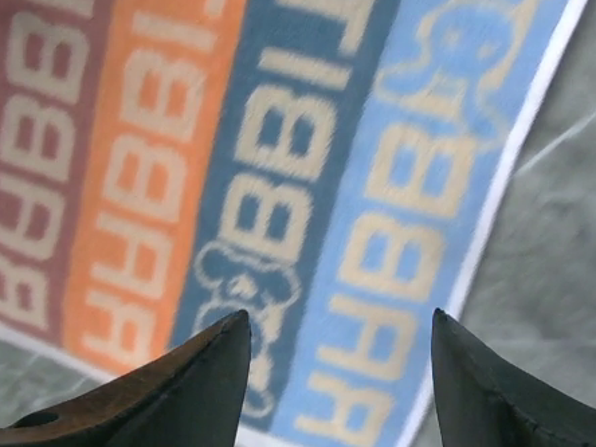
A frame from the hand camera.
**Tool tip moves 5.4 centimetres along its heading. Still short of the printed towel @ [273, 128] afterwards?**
yep

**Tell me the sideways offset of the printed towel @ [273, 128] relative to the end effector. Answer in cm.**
left 3.2

